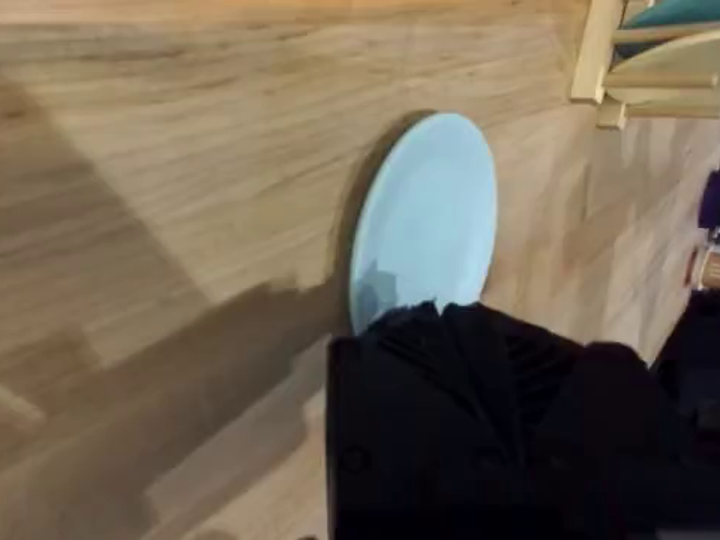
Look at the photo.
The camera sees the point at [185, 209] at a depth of 14.1 centimetres.
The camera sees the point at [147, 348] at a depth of 14.1 centimetres.
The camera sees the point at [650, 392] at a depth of 15.3 centimetres.
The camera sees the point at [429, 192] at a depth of 23.2 centimetres.
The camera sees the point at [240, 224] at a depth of 15.8 centimetres.
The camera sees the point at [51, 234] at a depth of 11.5 centimetres.
